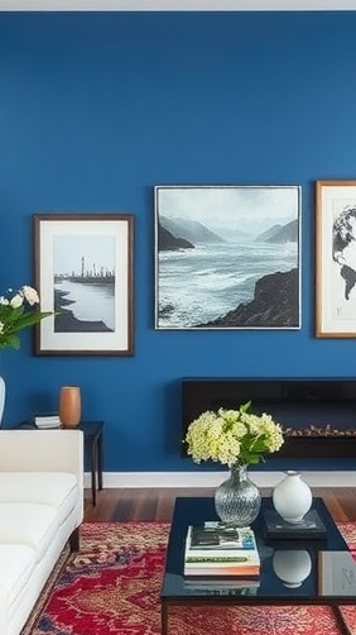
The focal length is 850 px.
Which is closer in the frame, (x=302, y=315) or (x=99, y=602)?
(x=99, y=602)

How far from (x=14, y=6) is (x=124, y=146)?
1.14 m

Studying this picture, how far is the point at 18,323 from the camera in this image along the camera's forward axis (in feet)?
17.4

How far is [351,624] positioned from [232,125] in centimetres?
338

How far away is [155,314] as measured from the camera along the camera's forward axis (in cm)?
573

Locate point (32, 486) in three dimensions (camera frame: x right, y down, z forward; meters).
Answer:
(-0.69, 0.79, 4.06)

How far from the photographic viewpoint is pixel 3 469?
4.48 m

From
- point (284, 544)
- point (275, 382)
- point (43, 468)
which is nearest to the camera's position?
point (284, 544)

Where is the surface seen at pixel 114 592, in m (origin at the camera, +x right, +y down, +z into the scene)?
(-0.29, 1.24, 3.88)

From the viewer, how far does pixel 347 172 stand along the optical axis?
5.70m

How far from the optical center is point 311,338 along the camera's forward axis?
5.73 m

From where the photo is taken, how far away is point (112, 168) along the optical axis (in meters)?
5.74

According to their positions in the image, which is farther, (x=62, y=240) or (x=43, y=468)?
(x=62, y=240)

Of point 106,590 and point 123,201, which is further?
point 123,201

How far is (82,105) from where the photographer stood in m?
5.73

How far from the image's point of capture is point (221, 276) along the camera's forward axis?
5713 millimetres

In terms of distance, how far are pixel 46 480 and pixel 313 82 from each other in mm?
3187

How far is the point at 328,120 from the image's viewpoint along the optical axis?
5.69m

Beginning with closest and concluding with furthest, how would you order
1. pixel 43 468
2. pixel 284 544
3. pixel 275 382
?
1. pixel 284 544
2. pixel 43 468
3. pixel 275 382

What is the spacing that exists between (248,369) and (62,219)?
5.26 ft

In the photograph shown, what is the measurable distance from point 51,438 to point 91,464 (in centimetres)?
109

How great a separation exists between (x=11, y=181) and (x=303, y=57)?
2.13m

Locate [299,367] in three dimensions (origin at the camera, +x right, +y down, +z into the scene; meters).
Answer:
(0.82, 0.34, 5.74)
